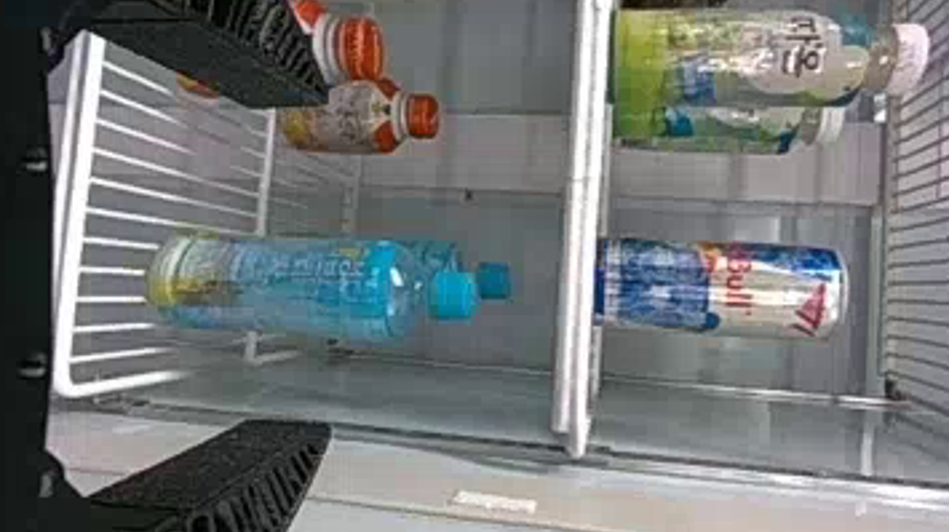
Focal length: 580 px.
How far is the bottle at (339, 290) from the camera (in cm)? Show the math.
Actual size ≈ 21.0 cm
Edges: (147, 278), (476, 299)
Size in the image = √((476 - 147)² + (299 - 278)²) = 330 px
Depth = focal length × actual size / size in the image = 580 × 21.0 / 330 = 36.9 cm
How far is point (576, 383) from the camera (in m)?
0.28
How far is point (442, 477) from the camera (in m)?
0.27
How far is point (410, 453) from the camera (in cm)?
30.3
